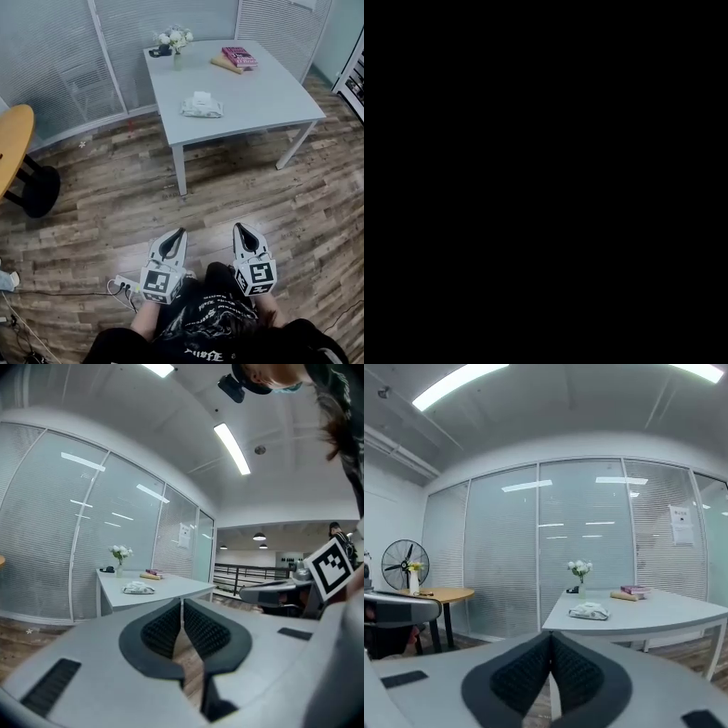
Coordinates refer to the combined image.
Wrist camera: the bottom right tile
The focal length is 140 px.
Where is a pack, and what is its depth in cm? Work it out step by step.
Pixel: (587, 612)
Opposite edges: (569, 611), (607, 611)
Size in the image = 607 - 569 = 38 px
True size ~ 18.6 cm
Depth = focal length * true size / size in the image = 140 * 18.6 / 38 = 68.5 cm
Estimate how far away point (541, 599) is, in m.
1.624
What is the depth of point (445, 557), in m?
1.925
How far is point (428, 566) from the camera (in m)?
1.867
